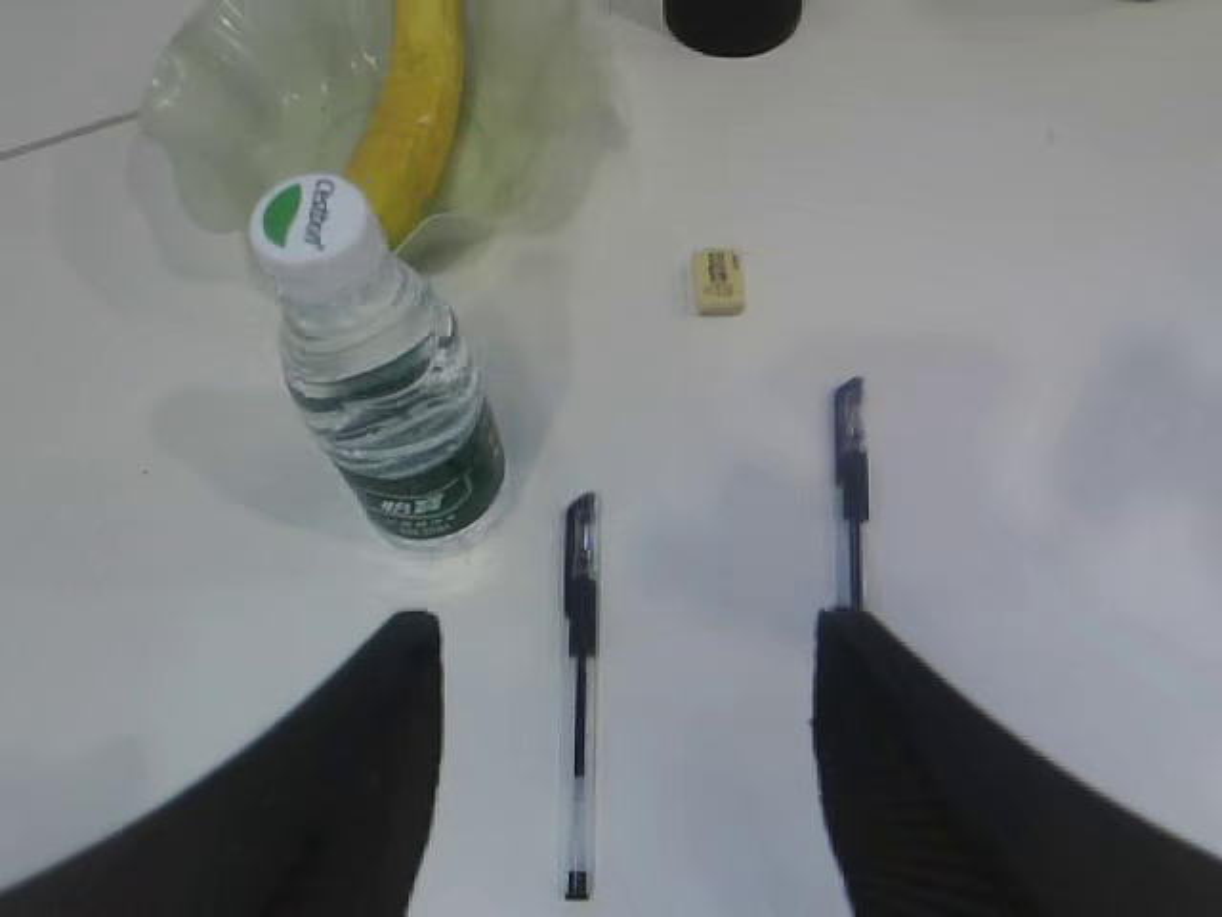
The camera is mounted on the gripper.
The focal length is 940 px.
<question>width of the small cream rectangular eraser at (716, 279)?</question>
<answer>2.4 cm.</answer>
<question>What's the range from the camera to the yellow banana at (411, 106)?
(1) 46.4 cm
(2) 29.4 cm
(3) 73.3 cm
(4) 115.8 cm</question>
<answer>(1) 46.4 cm</answer>
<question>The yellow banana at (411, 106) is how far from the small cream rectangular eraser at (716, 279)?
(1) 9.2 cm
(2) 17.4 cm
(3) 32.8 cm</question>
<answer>(2) 17.4 cm</answer>
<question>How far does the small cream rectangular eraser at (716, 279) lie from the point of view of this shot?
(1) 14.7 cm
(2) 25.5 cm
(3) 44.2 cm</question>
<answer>(3) 44.2 cm</answer>
